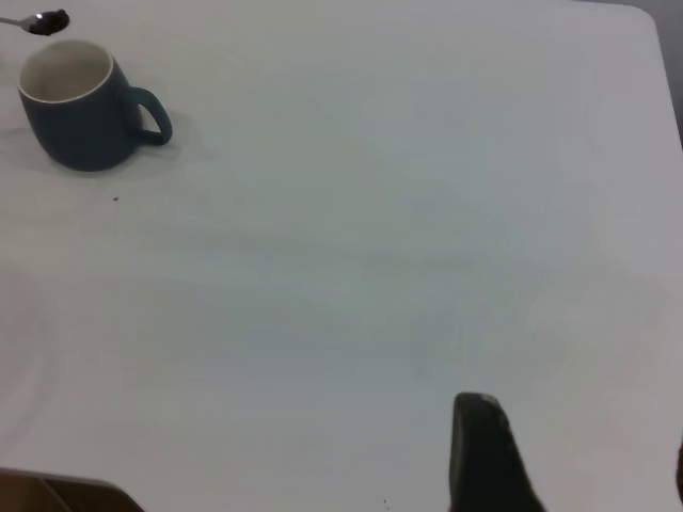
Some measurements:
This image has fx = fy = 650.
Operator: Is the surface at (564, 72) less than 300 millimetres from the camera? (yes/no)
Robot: No.
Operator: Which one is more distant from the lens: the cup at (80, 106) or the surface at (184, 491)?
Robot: It would be the cup at (80, 106).
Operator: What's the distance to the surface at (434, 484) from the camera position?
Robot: Estimated at 450 millimetres.
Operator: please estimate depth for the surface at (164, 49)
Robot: I'd say 697 millimetres.
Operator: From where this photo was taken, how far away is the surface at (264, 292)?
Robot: About 535 millimetres from the camera.
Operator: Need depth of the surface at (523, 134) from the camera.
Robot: 627 millimetres or so.
